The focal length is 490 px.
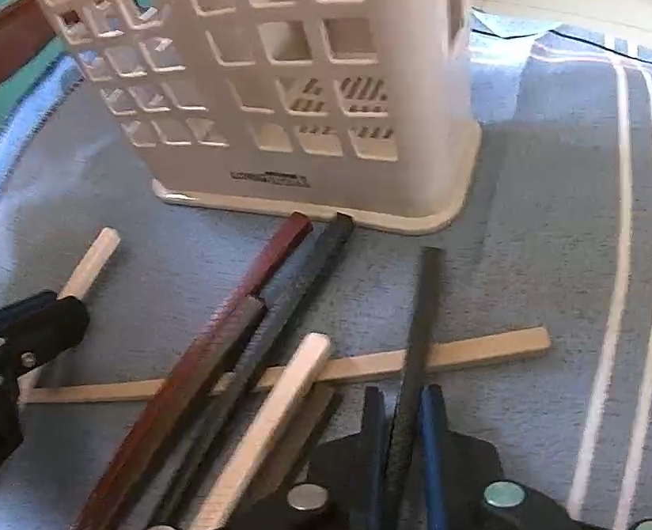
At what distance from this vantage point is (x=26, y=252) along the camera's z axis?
205mm

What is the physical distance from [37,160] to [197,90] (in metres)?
0.152

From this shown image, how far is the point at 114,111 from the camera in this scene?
0.172m

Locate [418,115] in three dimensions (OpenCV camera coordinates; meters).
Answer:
(0.025, -0.042, 0.129)

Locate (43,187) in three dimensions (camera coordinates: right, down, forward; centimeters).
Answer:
(-15.2, -4.1, 22.7)

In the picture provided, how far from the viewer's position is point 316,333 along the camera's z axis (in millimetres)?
146

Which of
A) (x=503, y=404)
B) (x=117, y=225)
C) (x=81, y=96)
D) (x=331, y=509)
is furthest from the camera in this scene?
(x=81, y=96)

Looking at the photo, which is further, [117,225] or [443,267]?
[117,225]

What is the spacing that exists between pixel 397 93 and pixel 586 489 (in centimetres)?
11.8

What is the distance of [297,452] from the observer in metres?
0.132

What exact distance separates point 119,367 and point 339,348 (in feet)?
0.269

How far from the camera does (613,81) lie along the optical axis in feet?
0.595

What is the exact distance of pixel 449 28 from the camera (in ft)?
0.404

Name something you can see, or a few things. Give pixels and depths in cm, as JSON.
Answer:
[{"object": "reddish-brown chopstick", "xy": [254, 286], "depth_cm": 16.2}, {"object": "light wooden chopstick", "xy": [477, 350], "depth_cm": 13.3}, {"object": "white chopstick", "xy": [278, 406], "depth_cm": 13.5}, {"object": "black chopstick", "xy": [421, 319], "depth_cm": 14.1}]

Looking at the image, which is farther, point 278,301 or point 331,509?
point 278,301

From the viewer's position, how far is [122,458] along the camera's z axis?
0.135 metres

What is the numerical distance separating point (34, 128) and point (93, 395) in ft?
0.603

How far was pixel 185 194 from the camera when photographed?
0.200 metres
